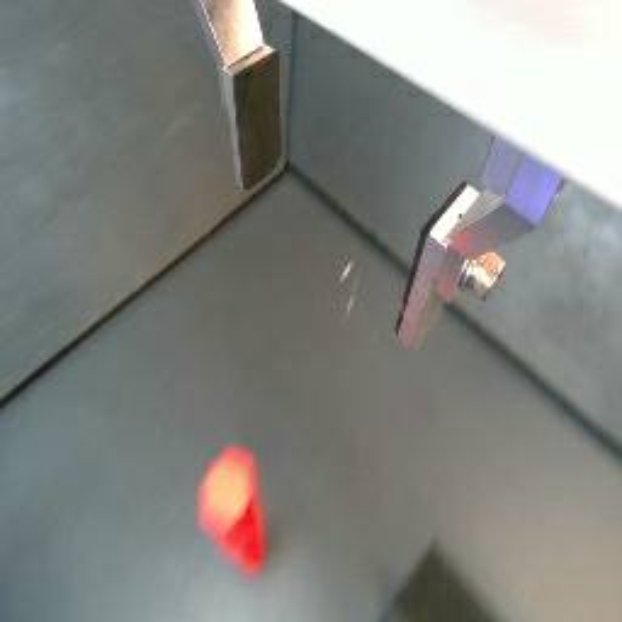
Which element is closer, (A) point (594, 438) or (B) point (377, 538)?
(B) point (377, 538)

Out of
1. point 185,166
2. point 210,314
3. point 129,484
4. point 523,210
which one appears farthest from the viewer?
point 185,166

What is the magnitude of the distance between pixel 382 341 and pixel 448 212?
21.6 centimetres

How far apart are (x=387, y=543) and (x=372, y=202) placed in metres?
0.226

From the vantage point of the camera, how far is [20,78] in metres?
0.283

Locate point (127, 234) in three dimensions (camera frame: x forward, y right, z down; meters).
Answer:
(0.327, -0.152, -0.051)

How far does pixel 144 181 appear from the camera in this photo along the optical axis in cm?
33.3

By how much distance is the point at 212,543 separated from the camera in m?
0.246

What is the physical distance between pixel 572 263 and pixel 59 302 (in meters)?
0.398

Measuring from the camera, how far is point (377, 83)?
35.0 cm

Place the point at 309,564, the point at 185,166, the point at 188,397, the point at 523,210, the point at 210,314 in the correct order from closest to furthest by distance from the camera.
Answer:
the point at 523,210
the point at 309,564
the point at 188,397
the point at 210,314
the point at 185,166

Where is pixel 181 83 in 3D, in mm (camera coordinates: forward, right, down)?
(346, -112, -158)

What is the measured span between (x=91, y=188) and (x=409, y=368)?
28.2 centimetres

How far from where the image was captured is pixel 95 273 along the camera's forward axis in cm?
31.5

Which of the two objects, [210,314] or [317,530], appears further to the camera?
[210,314]

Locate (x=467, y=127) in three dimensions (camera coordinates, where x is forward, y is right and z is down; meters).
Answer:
(0.311, 0.135, -0.115)

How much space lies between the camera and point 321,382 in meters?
0.300

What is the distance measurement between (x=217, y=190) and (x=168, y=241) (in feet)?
0.202

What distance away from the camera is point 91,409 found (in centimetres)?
28.9

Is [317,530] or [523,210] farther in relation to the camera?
[317,530]

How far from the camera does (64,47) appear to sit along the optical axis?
0.296 meters

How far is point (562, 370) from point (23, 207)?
0.422 meters

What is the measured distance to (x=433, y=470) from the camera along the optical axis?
0.269 meters
